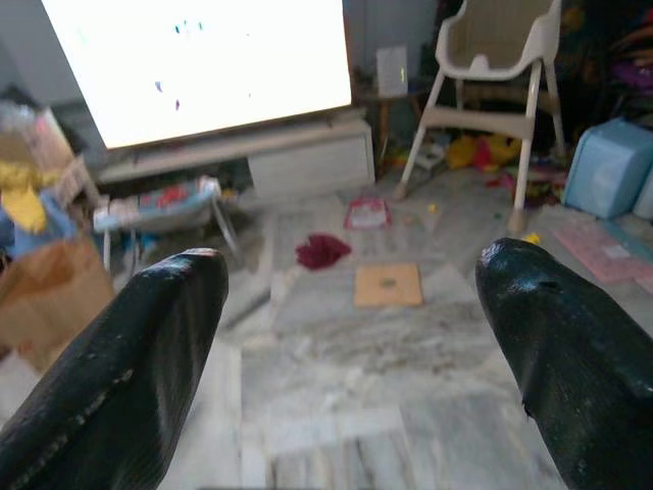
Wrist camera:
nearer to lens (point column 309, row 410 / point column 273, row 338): Point column 309, row 410.
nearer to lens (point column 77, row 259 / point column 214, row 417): Point column 214, row 417.
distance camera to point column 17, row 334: 105.1 centimetres.
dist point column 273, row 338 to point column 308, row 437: 34.4 centimetres.
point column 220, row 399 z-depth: 107.1 centimetres.
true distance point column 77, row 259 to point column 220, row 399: 59.5 centimetres.
